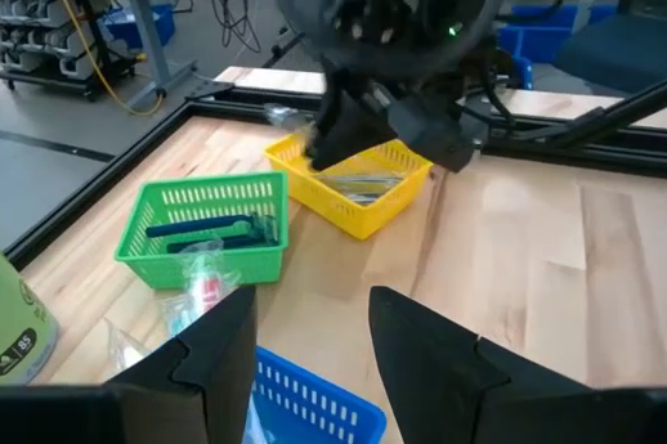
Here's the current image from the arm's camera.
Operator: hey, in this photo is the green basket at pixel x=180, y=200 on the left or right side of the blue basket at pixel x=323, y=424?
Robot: left
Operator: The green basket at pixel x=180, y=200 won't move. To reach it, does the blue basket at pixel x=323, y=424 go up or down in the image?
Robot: up
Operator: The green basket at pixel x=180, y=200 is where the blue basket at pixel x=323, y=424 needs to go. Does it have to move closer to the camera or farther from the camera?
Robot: farther
